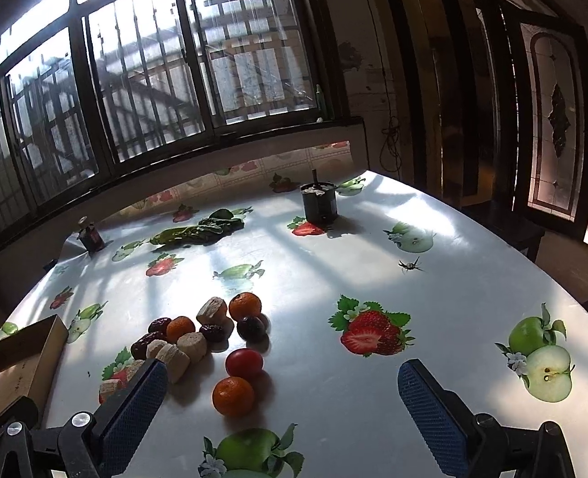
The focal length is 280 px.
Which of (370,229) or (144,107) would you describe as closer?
(370,229)

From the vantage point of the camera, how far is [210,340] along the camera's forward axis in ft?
0.857

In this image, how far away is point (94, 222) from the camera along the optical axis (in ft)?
4.045

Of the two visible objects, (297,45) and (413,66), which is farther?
(297,45)

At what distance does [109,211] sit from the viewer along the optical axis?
4.061 ft

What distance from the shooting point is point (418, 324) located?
9.36 inches

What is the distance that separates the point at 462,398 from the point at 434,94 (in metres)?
1.326

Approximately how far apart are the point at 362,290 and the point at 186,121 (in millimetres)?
1392

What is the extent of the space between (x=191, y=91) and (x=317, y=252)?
131.1 cm

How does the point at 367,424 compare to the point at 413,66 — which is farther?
the point at 413,66

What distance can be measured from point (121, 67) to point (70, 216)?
0.875 metres

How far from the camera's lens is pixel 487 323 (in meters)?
0.215

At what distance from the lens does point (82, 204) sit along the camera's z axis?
117.8 cm

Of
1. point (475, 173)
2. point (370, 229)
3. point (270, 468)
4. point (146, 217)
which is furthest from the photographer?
point (475, 173)

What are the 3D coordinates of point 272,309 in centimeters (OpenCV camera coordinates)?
(-2.4, 7.8, 29.8)

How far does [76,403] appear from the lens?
0.195 meters

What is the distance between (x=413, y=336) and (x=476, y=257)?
14.5cm

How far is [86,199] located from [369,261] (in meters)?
1.481

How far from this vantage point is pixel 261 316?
29.1cm

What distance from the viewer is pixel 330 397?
0.189 m

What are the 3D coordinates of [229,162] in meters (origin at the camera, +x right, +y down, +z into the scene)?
(-0.309, -0.380, 1.307)

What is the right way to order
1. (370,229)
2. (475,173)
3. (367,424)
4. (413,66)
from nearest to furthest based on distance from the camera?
1. (367,424)
2. (370,229)
3. (413,66)
4. (475,173)

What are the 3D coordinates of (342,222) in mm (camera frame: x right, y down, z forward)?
(82, -29, 470)
